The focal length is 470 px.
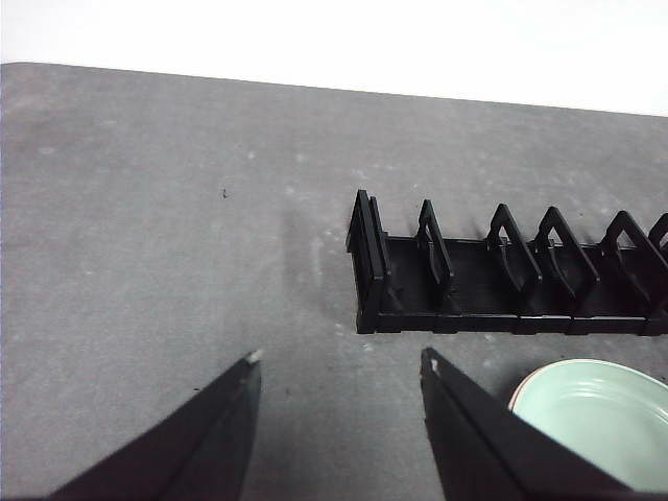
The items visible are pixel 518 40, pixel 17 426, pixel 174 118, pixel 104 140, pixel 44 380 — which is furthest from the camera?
pixel 518 40

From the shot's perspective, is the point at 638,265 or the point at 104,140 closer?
the point at 638,265

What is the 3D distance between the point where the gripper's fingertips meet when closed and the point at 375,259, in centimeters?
28.2

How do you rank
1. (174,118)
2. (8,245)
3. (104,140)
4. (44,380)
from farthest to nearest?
(174,118), (104,140), (8,245), (44,380)

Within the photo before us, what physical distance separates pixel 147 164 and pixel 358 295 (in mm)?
306

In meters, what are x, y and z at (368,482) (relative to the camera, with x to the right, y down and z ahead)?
(0.020, 0.171, 0.351)

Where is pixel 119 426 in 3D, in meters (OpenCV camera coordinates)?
(-0.165, 0.130, 0.353)

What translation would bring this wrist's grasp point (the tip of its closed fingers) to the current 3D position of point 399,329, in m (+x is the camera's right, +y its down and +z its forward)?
(0.053, 0.044, 0.322)

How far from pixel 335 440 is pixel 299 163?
36.1 centimetres

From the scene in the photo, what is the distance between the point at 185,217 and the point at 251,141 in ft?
0.550

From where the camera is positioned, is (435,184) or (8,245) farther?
(435,184)

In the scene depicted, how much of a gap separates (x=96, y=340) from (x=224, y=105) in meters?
0.403

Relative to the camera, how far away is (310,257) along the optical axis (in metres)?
0.500

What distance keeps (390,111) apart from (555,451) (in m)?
0.713

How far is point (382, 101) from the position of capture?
757 millimetres

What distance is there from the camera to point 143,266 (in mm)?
460

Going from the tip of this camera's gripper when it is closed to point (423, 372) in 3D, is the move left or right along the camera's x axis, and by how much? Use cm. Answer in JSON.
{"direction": "right", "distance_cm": 1.9}

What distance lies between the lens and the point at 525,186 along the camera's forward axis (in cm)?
65.2

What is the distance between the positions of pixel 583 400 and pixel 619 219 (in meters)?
0.213

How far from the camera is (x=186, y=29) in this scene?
2.243ft

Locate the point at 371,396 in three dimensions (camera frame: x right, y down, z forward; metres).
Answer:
(0.024, 0.122, 0.400)

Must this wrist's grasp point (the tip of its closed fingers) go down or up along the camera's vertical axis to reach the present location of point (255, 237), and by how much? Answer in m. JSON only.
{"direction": "up", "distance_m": 0.044}

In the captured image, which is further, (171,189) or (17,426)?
(171,189)

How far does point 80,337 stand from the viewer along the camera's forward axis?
39.9cm

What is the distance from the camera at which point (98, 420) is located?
0.354 meters

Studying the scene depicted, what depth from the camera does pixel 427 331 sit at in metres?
0.455

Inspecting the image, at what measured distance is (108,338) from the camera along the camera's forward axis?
40.2 centimetres
